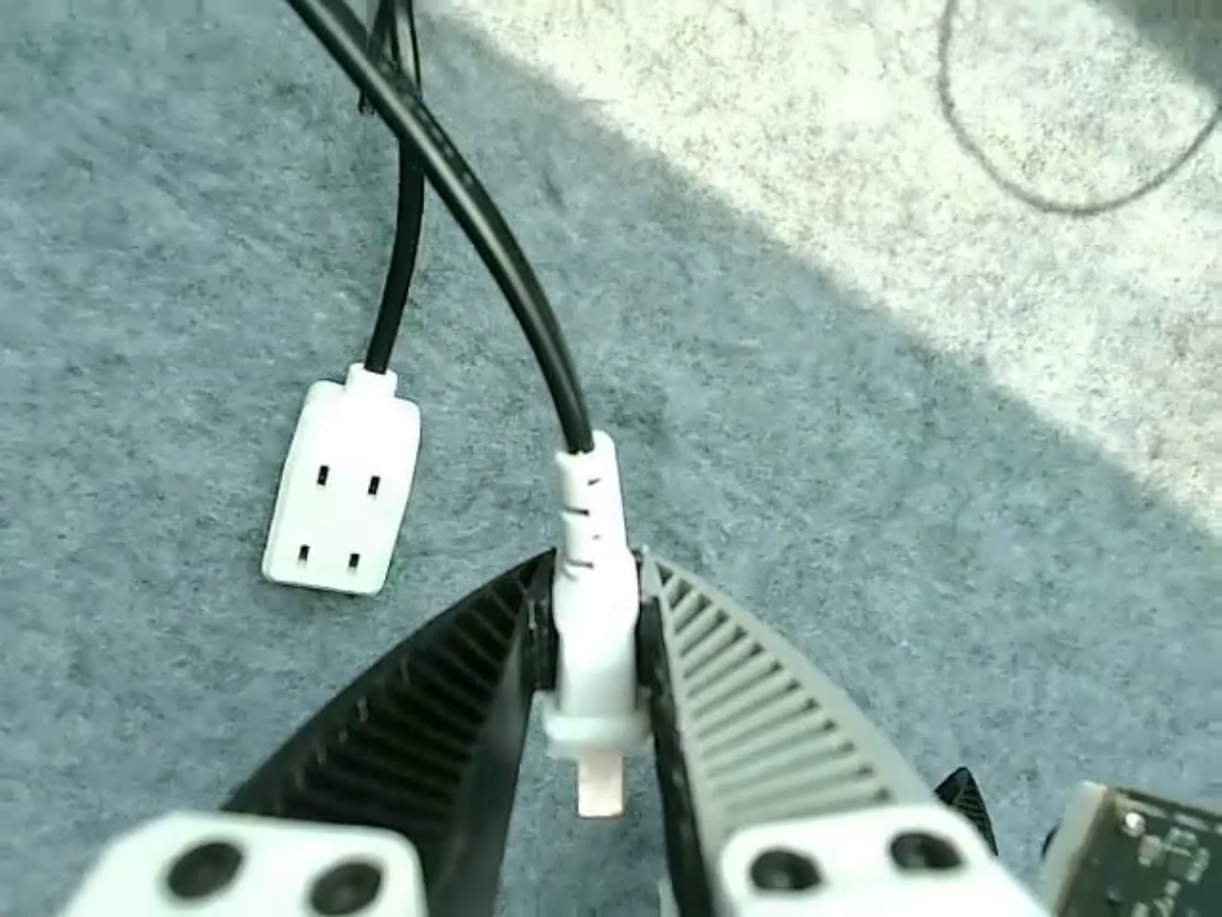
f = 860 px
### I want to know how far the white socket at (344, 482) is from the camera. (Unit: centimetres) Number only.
20.7

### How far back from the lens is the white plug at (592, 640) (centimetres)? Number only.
11.7

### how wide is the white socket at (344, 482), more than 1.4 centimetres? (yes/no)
yes

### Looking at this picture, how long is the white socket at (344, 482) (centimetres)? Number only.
5.5

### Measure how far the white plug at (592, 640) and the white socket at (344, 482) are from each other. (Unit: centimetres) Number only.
11.0

